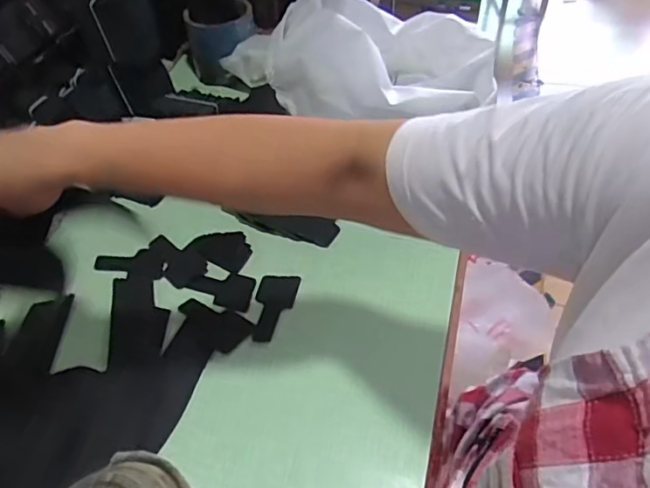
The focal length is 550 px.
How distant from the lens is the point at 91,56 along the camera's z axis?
29.66 inches

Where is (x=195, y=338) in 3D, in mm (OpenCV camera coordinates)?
(-142, 102, 602)

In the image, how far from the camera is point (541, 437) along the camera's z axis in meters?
0.258

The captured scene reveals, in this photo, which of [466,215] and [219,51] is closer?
[466,215]

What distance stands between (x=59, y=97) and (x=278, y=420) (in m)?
0.532

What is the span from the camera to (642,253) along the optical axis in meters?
0.233

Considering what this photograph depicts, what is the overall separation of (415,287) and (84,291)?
38.5 centimetres

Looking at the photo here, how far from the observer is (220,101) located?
824 mm

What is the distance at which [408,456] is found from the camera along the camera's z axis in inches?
19.72

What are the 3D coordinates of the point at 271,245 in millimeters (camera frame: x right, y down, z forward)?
(-65, 1, 665)

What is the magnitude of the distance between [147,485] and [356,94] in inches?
20.54

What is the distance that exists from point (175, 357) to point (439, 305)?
0.291 meters

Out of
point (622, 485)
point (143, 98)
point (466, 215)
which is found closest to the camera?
point (622, 485)

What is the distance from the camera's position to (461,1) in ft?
8.138

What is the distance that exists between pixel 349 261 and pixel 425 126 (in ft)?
1.027

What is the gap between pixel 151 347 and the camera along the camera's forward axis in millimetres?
597

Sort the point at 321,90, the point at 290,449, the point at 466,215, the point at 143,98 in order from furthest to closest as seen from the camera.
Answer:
the point at 143,98, the point at 321,90, the point at 290,449, the point at 466,215

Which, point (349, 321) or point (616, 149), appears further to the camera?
point (349, 321)

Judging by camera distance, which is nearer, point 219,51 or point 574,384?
point 574,384

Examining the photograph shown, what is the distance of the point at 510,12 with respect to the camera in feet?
8.203

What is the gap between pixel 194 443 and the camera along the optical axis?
0.523 m

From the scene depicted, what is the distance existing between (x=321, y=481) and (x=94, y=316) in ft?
1.024

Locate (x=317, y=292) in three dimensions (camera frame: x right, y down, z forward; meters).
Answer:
(-0.009, 0.055, 0.624)
